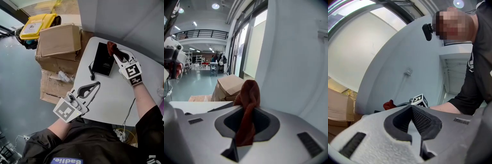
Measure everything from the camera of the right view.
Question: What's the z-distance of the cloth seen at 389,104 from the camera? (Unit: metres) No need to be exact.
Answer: Approx. 0.24 metres

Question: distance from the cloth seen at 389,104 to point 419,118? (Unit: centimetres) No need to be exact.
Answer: Approx. 22 centimetres

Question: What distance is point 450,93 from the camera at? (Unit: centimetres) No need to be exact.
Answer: Approx. 430 centimetres

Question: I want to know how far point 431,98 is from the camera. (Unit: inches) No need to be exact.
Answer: Approx. 47 inches

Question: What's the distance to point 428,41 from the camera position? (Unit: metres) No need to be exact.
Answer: Approx. 0.82 metres

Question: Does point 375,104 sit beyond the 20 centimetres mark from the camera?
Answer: Yes

